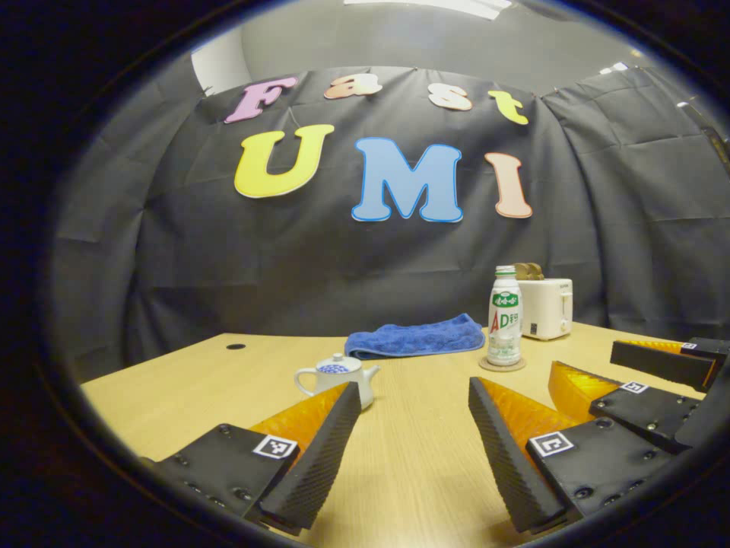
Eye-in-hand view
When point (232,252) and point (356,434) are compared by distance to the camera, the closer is point (356,434).
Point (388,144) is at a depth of 28.6 inches.
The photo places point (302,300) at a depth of 29.0 inches.
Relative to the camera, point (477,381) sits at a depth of 4.8 inches.
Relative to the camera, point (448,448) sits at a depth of 7.5 inches.
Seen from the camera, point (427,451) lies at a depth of 7.5 inches.
